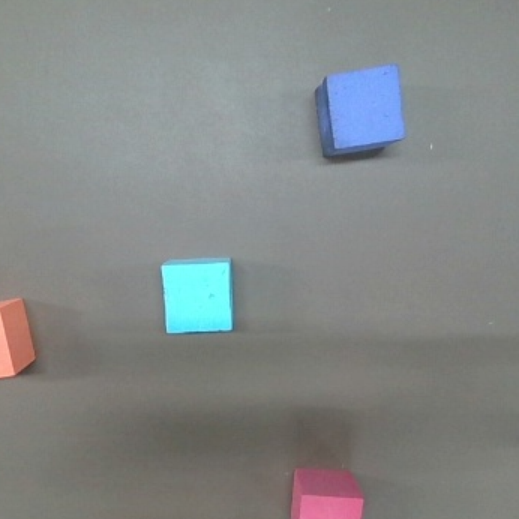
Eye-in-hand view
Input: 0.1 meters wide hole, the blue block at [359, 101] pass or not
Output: yes
